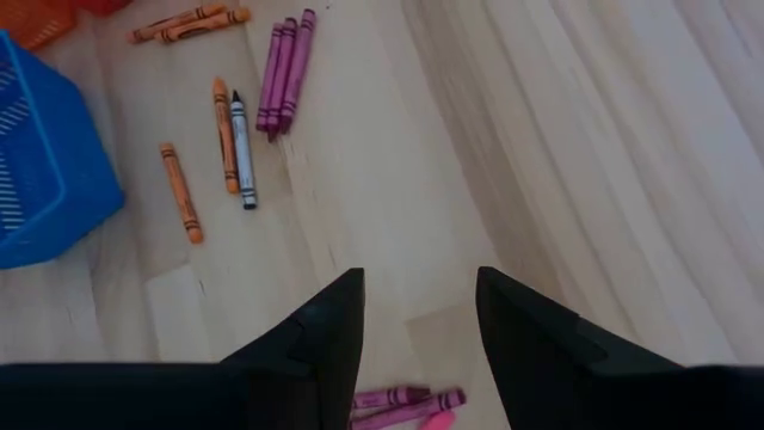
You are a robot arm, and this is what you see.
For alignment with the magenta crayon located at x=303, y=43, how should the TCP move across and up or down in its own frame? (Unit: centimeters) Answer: Shift 6.9 centimeters to the left and 7.4 centimeters up.
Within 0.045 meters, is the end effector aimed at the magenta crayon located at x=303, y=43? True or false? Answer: False.
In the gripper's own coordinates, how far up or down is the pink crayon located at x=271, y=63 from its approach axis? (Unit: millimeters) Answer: The TCP, moving up or down in the gripper's frame to center on the pink crayon located at x=271, y=63, needs to go 60 millimeters up.
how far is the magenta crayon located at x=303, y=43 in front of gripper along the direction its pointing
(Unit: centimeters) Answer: About 20.1 centimeters along the axis.
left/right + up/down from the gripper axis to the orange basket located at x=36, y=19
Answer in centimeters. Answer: The in-plane displacement from the gripper axis to the orange basket located at x=36, y=19 amounts to 30.2 centimeters to the left and 9.6 centimeters up.
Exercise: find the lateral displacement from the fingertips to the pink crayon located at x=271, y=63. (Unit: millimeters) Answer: It comes to 92 millimeters to the left.
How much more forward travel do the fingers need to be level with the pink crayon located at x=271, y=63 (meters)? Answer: I'd say 0.199 meters.
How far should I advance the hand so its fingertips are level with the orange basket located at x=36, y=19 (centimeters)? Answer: About 26.1 centimeters.
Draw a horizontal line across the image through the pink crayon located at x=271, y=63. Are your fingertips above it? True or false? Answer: False.
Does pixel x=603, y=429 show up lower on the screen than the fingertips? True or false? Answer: True.
